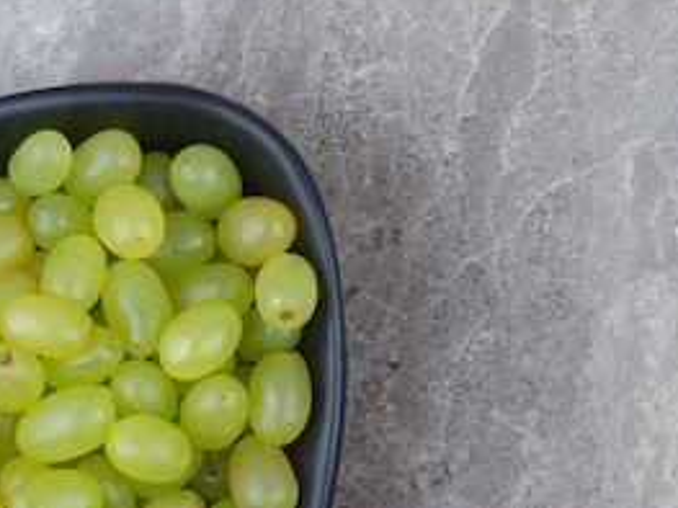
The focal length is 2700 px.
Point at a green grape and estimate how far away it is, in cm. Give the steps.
Position in the image: (279, 398)
Opposite edges: (277, 444), (284, 351)
Size in pixels = √((284 - 277)² + (444 - 351)²) = 93 px
True size ≈ 1.8 cm
Distance = focal length · true size / size in pixels = 2700 · 1.8 / 93 = 52.3 cm
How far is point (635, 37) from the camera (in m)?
0.598
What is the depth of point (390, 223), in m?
0.593
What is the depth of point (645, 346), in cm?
59.5
